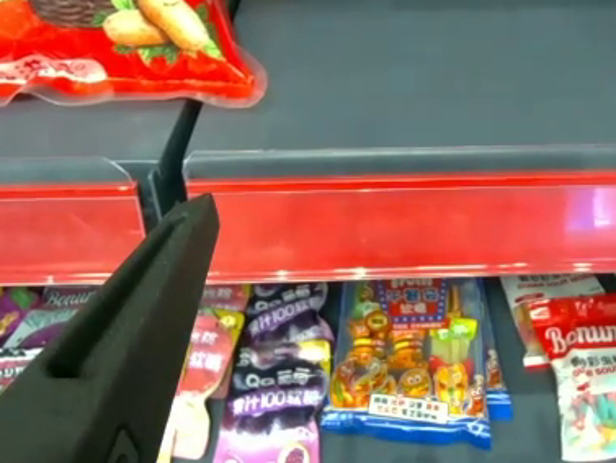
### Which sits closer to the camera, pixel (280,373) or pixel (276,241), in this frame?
Pixel (276,241) is nearer.

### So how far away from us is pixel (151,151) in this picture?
Its depth is about 196 mm.

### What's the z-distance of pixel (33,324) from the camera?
563 mm.

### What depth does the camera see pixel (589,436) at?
Around 409 mm.

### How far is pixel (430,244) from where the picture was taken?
Around 177 mm.

